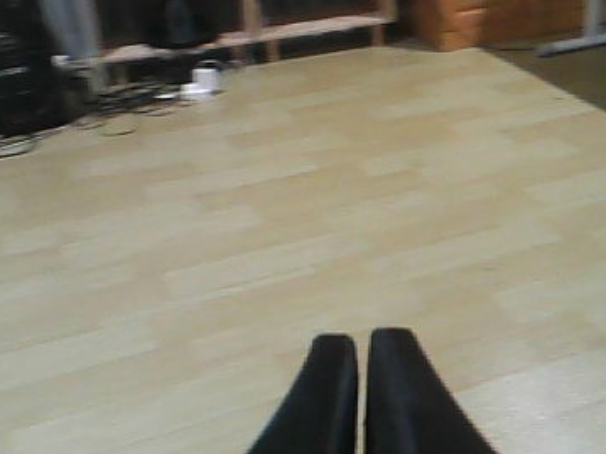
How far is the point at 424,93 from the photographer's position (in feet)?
8.696

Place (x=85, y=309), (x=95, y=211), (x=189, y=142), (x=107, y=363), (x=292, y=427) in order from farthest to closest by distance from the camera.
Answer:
1. (x=189, y=142)
2. (x=95, y=211)
3. (x=85, y=309)
4. (x=107, y=363)
5. (x=292, y=427)

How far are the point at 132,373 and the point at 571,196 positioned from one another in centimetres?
124.4

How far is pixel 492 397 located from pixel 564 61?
199.5cm

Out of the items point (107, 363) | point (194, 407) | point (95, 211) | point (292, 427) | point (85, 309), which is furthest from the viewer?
point (95, 211)

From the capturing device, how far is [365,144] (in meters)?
2.356

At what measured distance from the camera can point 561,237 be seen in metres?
2.010

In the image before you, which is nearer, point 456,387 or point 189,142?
point 456,387

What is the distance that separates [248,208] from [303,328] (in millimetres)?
527

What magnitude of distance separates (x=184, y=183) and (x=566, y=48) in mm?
1797

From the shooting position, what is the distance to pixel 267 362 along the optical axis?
156.0cm

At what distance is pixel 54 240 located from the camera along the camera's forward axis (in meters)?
2.030

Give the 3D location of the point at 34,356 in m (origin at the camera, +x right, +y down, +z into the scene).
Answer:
(-0.507, 0.245, 1.653)

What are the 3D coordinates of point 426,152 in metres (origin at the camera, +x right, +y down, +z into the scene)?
(0.339, -0.204, 2.267)

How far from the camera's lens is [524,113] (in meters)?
2.720

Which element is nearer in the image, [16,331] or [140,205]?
[16,331]

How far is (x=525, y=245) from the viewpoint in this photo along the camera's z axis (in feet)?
6.528

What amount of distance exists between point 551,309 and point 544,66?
1636 mm

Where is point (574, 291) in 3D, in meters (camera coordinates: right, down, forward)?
(0.596, 0.142, 1.807)

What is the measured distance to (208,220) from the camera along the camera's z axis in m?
2.048

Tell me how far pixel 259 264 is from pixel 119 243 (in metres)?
0.356

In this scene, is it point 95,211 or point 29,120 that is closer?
point 95,211

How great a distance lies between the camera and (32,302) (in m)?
1.809
